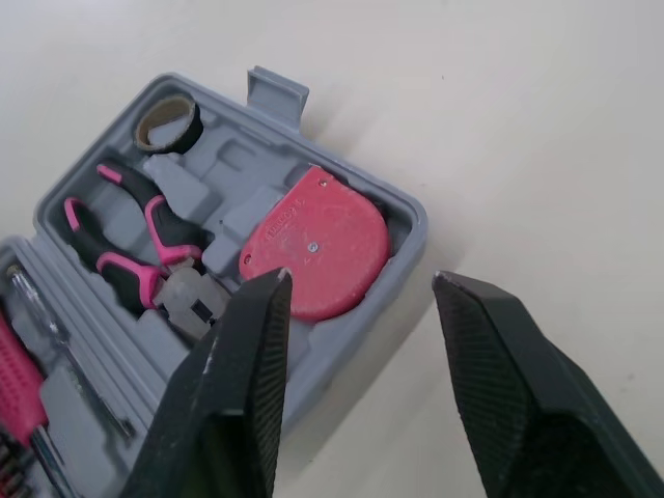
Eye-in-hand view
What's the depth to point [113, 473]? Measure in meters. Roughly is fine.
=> Somewhere near 0.16 m.
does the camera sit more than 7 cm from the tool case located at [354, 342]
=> Yes.
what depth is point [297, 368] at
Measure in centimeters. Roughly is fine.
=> Point [297, 368] sits about 15 cm away.
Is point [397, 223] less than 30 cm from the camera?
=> Yes.
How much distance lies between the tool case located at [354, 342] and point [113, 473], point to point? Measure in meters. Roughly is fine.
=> I'd say 0.11 m.
